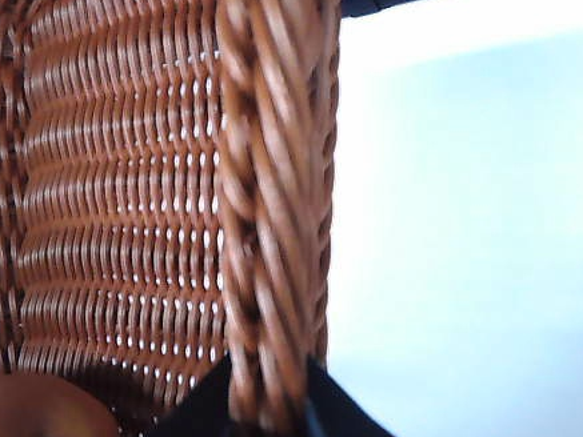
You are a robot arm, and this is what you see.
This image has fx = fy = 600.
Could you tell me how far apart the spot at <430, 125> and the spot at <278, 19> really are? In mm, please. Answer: 314 millimetres.
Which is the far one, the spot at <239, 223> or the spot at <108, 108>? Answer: The spot at <108, 108>.
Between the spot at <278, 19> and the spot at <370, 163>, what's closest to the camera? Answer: The spot at <278, 19>.
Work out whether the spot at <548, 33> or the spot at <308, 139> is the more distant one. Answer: The spot at <548, 33>.
